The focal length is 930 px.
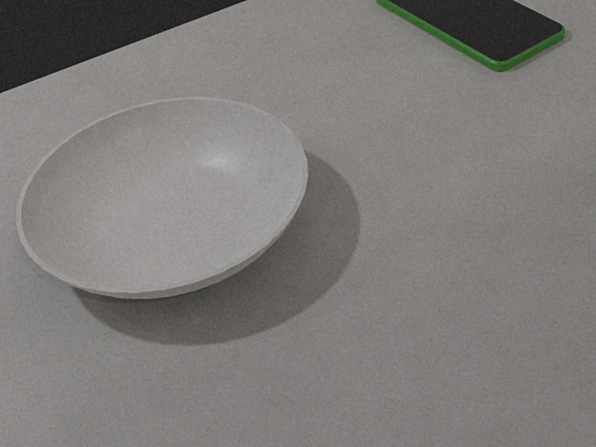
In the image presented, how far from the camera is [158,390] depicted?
0.47 meters

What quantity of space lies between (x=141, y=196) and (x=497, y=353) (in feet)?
0.79

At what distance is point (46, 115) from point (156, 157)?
0.386 feet

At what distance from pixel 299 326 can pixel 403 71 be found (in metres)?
0.24

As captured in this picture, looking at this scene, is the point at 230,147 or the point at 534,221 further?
the point at 230,147

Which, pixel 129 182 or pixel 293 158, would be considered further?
pixel 129 182

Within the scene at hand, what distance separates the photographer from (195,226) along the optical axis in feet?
1.82

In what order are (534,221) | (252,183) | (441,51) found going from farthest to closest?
(441,51), (252,183), (534,221)

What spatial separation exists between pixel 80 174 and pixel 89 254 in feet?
0.20

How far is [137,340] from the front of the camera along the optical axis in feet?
1.64

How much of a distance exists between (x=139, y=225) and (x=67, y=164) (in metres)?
0.06

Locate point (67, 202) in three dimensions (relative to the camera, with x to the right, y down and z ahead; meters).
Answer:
(-0.139, -0.013, 0.564)

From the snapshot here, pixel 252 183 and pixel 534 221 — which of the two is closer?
pixel 534 221

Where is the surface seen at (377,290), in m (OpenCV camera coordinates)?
(0.043, 0.036, 0.507)

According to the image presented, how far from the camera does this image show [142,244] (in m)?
0.55

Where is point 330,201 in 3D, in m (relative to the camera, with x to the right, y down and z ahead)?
(0.019, -0.013, 0.563)

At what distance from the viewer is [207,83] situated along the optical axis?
670 mm

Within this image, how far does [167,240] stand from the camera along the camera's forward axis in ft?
1.80

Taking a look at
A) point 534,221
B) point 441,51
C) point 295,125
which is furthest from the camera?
point 441,51

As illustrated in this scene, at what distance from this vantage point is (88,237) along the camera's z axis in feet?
1.82

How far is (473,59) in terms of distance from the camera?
0.65 metres

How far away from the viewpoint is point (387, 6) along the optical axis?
711 millimetres

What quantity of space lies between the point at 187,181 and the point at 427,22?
22.4 centimetres
